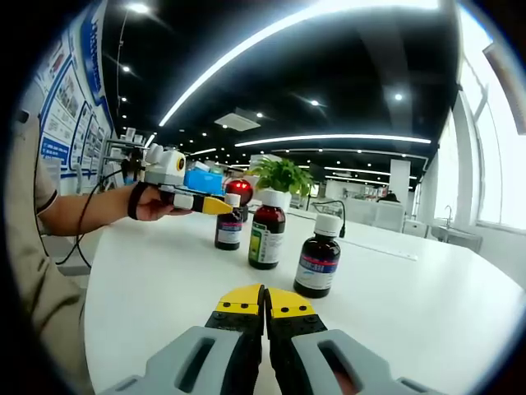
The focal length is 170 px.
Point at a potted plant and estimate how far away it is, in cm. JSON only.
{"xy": [282, 176], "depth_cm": 95.1}
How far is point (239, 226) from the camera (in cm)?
30.8
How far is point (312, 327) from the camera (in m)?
0.061
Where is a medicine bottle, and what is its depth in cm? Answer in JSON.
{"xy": [228, 225], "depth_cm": 30.0}
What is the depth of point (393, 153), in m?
3.800
